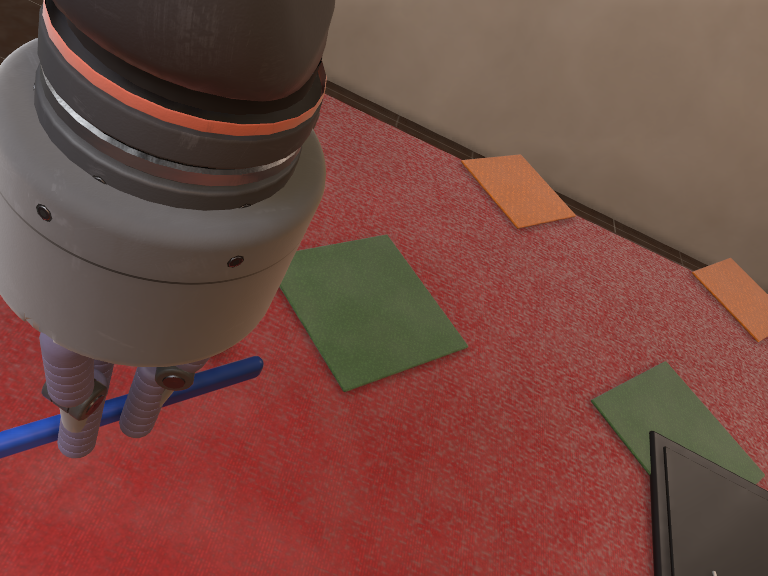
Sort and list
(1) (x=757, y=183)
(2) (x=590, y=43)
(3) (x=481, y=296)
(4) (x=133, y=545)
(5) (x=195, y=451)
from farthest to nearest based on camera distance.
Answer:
(1) (x=757, y=183), (2) (x=590, y=43), (3) (x=481, y=296), (5) (x=195, y=451), (4) (x=133, y=545)

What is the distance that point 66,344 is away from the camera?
170 millimetres

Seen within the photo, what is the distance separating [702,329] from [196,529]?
2.261ft

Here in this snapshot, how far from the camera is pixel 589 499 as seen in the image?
0.593m

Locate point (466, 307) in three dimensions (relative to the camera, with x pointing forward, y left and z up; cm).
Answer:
(69.7, -8.7, -2.1)

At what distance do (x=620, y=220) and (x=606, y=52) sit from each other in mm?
665

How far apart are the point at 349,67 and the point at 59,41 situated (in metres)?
2.260

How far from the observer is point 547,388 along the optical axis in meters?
0.666

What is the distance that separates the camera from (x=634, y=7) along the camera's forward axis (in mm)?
1994

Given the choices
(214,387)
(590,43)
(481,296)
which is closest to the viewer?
(214,387)

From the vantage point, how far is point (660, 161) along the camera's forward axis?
91.09 inches

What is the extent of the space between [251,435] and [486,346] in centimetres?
27.1

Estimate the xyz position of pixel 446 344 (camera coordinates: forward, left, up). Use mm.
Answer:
(641, -61, -55)

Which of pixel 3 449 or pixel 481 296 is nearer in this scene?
pixel 3 449

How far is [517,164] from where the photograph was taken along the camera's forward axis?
3.063ft

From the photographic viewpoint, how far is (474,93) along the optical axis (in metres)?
2.262

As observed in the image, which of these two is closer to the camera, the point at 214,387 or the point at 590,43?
the point at 214,387

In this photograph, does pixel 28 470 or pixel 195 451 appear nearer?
pixel 28 470

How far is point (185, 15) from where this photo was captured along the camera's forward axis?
0.108 m

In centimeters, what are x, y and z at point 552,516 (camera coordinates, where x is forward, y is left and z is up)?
(56.5, -14.4, -19.5)

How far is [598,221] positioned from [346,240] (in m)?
1.953

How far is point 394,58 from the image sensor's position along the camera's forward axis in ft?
7.305

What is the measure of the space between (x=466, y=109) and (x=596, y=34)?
1.567ft
